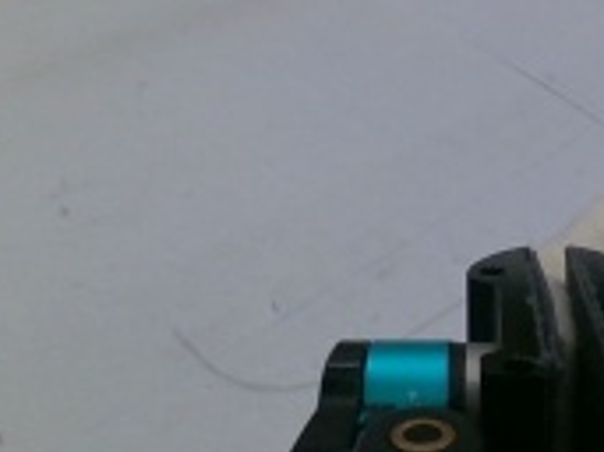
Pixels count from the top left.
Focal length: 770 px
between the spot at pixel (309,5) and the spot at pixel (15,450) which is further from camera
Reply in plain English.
The spot at pixel (309,5) is the more distant one.

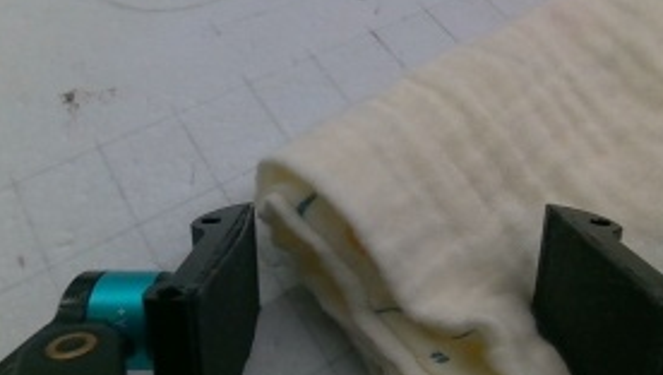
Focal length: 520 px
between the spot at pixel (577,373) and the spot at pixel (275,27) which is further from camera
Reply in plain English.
The spot at pixel (275,27) is the more distant one.

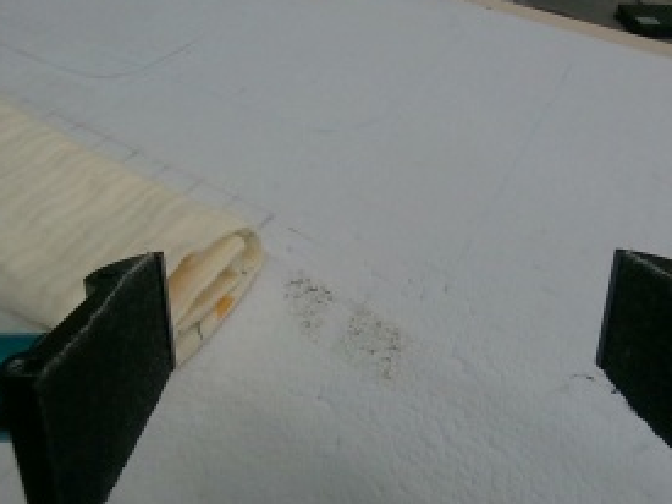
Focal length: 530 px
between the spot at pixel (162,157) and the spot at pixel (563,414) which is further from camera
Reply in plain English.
The spot at pixel (162,157) is the more distant one.

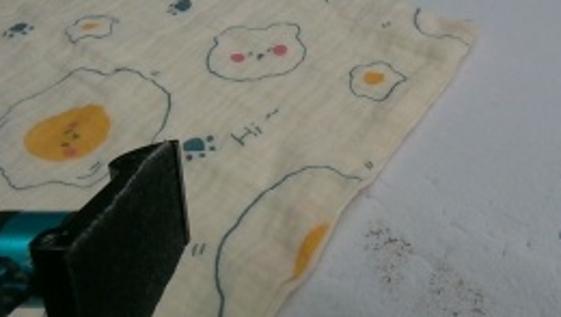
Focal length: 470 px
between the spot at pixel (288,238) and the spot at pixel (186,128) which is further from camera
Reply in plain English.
The spot at pixel (186,128) is the more distant one.

